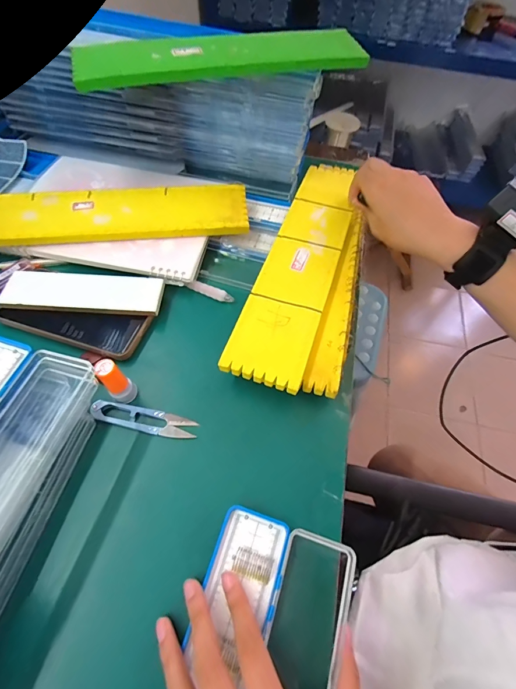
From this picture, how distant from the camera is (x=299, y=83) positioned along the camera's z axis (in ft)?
1.313

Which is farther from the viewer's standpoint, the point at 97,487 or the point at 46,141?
the point at 46,141

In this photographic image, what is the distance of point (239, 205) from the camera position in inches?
16.60

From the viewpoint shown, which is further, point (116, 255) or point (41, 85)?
point (41, 85)

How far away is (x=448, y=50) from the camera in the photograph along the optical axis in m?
1.011

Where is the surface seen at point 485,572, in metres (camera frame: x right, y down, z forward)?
(0.201, 0.201, 0.288)

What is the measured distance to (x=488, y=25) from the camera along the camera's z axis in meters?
1.004

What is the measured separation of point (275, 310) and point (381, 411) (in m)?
0.841

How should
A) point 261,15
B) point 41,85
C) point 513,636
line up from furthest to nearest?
point 261,15
point 41,85
point 513,636

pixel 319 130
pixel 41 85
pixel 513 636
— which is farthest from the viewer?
pixel 319 130

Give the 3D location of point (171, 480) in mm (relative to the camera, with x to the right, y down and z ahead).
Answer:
(-78, 123, 295)

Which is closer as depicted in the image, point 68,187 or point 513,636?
point 513,636

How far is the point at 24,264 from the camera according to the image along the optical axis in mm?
394

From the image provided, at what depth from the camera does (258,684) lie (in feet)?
0.660

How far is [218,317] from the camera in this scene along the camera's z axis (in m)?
0.384

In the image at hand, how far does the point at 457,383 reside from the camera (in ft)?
3.706

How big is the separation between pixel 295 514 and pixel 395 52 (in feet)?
4.656

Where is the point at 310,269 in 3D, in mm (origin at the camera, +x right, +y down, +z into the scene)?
(61, -87, 376)

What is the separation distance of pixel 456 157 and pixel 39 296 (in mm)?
1640

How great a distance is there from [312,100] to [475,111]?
149.4 cm

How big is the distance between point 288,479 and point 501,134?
1753 mm

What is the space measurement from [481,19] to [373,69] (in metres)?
0.577

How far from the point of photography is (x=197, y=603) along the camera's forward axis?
0.767 feet
